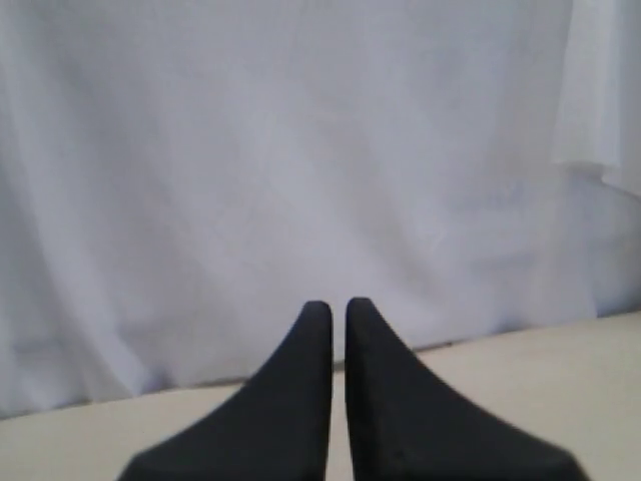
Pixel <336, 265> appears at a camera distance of 68.1 centimeters.
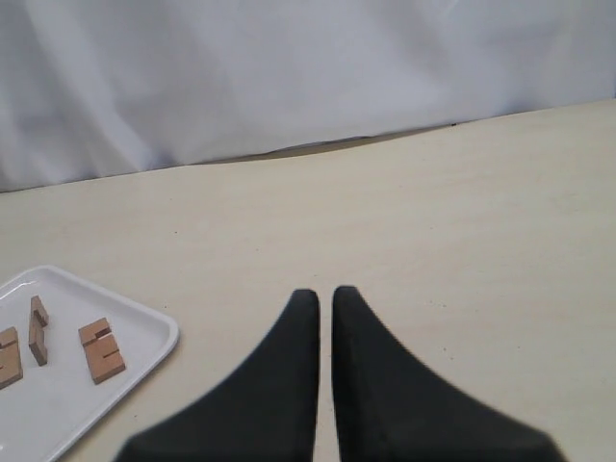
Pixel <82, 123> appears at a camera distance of 69.8 centimeters.
